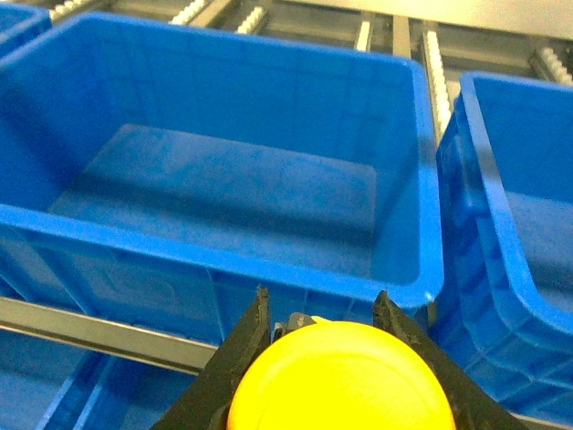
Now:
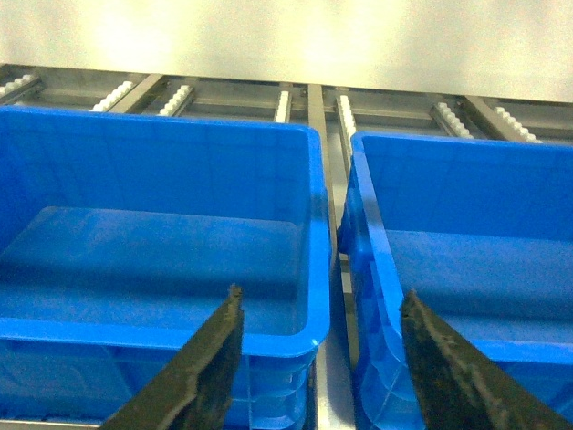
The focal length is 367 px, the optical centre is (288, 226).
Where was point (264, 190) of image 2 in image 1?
[348, 128]
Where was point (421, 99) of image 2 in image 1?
[522, 42]
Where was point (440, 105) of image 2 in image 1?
[544, 51]
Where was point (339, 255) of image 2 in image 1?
hidden
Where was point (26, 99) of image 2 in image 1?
[103, 10]
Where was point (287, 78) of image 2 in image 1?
[369, 6]
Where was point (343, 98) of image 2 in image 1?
[431, 34]
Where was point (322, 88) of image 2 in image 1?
[409, 20]
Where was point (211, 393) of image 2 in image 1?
on the gripper
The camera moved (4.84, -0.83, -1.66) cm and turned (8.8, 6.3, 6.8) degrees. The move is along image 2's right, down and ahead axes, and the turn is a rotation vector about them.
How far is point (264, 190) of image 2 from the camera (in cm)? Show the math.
In image 1: (348, 128)
Lens distortion: small
Corrected for the turn = (348, 128) rotated by (-8.8, -6.3, -6.8) degrees = (298, 183)
Shift in x = 298 - 264 = 34 px
Pixels from centre = 298 - 288 = 10 px
Depth = (focal length * move right - pixels from centre * move ahead) / shift = (367 * 4.84 - 10 * (-1.66)) / 34 = (1776.28 - (-16.6)) / 34 = 1792.88 / 34 = 52.7 cm
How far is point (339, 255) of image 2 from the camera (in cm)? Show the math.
In image 1: hidden, so can't triangulate
Estimated depth ~ 50.7 cm
